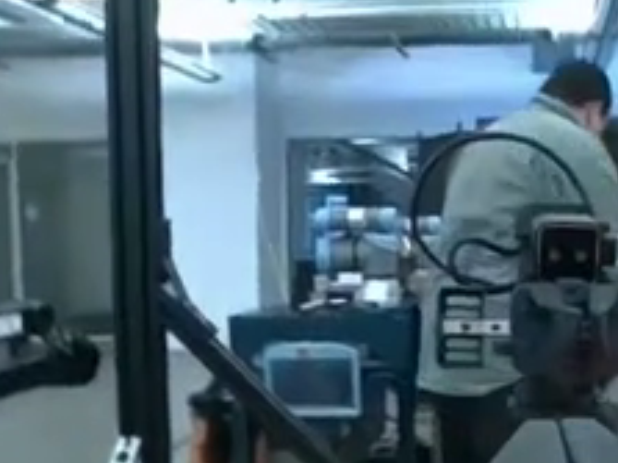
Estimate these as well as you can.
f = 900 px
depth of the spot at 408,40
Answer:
approx. 511cm
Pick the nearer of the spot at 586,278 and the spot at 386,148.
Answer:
the spot at 586,278
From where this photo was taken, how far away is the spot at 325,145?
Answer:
approx. 509cm
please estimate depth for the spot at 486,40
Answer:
approx. 502cm
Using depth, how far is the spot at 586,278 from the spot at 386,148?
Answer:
approx. 446cm
